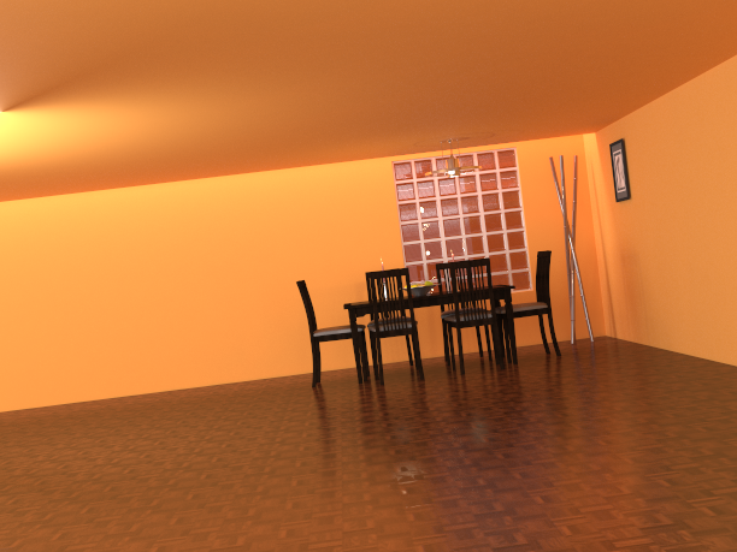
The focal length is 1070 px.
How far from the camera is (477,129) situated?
7574mm

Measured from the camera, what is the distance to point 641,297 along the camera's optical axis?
26.2ft

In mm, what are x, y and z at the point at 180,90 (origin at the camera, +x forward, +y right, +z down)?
(4823, -841, -828)

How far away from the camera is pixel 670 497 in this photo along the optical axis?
10.8 feet

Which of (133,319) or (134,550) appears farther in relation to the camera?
(133,319)

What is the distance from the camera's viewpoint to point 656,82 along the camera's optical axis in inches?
248

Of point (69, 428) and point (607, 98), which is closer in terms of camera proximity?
point (607, 98)

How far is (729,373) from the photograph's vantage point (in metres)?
5.90

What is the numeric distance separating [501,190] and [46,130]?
466 centimetres

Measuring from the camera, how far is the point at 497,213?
9.20 m

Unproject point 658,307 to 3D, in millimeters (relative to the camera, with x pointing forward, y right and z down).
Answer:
(7582, 2073, 224)

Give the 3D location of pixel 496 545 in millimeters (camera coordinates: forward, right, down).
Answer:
(2988, 362, 762)

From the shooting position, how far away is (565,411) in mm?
5251

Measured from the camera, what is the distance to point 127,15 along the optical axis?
11.3 ft

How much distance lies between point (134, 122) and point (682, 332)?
384cm

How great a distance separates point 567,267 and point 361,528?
232 inches

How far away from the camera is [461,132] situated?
7.68m

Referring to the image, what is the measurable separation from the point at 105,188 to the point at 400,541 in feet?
19.7

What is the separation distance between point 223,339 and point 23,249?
1.83 meters

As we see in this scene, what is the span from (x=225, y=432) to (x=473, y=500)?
108 inches

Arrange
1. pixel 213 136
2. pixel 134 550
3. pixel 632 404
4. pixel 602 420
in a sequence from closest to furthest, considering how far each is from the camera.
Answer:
pixel 134 550
pixel 602 420
pixel 632 404
pixel 213 136

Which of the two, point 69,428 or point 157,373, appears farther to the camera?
point 157,373

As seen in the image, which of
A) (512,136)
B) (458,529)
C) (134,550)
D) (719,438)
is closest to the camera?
(458,529)
